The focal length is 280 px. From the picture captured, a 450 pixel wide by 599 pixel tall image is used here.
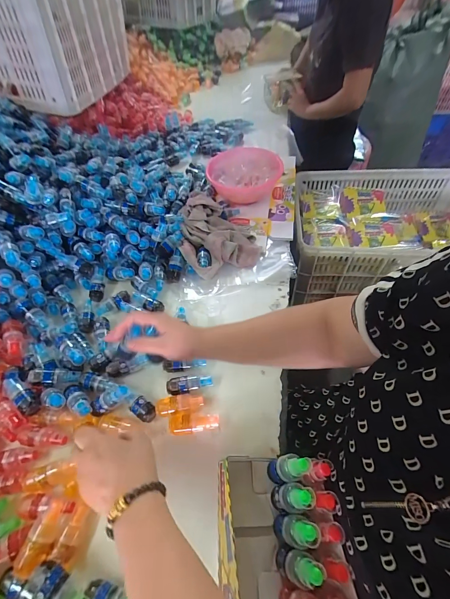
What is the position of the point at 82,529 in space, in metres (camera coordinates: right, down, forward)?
(-0.190, 0.307, 0.361)

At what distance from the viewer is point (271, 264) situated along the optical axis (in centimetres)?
65.2

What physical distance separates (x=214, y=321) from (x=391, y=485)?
0.391 meters

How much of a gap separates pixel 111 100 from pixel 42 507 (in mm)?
1348

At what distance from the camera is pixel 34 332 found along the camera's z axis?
0.563 metres

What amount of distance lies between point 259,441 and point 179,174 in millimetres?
744

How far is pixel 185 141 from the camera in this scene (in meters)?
1.055

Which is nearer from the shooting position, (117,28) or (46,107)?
(46,107)

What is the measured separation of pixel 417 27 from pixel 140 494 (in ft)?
7.109

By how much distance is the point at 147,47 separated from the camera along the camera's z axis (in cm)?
150.4

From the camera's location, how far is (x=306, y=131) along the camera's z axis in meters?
1.110

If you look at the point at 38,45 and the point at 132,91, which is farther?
the point at 132,91

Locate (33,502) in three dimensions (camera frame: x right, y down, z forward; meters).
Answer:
(-0.266, 0.282, 0.375)

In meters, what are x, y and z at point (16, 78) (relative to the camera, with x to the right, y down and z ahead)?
(-0.656, -0.693, 0.890)

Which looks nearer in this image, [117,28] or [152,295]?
[152,295]

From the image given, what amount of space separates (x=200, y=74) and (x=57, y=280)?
1.631m

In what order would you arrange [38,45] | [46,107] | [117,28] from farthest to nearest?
[117,28], [46,107], [38,45]

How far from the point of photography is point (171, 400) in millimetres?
454

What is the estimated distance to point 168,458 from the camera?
1.390 ft

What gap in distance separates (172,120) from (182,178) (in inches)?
20.03

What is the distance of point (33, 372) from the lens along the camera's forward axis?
0.466 metres

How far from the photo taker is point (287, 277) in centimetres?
62.8

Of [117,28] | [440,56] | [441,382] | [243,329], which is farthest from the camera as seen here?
[440,56]
